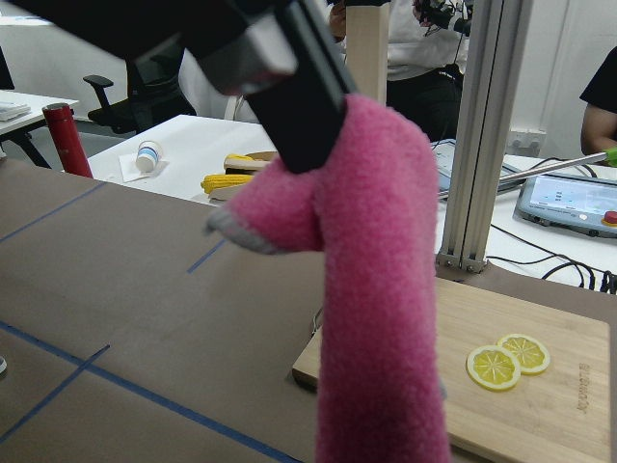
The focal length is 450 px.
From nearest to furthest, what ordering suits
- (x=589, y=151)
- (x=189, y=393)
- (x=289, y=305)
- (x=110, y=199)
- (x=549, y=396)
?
(x=549, y=396) → (x=189, y=393) → (x=289, y=305) → (x=110, y=199) → (x=589, y=151)

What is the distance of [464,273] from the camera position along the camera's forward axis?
684 mm

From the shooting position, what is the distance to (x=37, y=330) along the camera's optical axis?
63.7cm

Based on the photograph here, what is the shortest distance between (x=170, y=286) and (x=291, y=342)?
23.3cm

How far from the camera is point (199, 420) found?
19.74 inches

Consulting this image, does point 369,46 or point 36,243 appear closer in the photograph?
point 36,243

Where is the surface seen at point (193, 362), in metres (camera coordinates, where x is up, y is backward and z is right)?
(-0.169, -0.571, -0.149)

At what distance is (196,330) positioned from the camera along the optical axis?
24.38 inches

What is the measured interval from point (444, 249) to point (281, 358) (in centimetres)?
30.5

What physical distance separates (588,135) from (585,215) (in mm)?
660

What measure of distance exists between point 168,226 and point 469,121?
0.57 metres

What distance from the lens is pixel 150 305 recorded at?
0.67 meters

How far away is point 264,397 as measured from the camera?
1.706 feet

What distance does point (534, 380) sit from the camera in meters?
0.50

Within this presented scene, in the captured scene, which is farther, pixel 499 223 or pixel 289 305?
pixel 499 223

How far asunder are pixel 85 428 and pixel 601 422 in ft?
1.82

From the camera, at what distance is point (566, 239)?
0.93m

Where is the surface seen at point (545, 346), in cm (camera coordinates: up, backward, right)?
(-14.3, -54.4, 28.8)

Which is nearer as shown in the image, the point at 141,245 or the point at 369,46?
the point at 141,245

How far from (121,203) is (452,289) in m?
0.69

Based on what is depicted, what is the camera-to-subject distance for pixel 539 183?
3.528 ft

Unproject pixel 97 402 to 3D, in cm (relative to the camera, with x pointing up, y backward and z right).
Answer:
(-20.5, -52.7, -25.1)

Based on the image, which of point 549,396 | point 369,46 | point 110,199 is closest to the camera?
point 549,396
